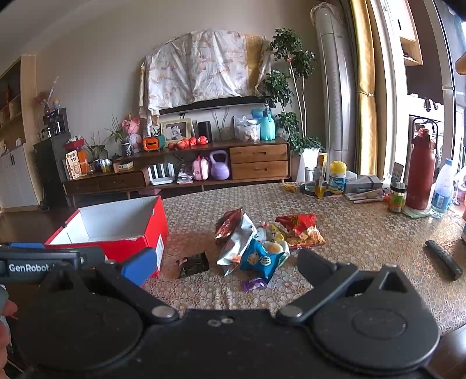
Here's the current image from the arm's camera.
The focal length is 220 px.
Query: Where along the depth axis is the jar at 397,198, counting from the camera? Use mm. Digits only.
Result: 519
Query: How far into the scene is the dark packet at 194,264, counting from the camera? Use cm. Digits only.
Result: 42
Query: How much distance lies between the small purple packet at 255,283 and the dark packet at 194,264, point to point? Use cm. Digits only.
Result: 13
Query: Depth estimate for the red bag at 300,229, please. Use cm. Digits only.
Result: 46
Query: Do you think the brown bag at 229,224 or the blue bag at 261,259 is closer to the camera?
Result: blue bag
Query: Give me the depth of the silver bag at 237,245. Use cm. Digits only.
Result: 43
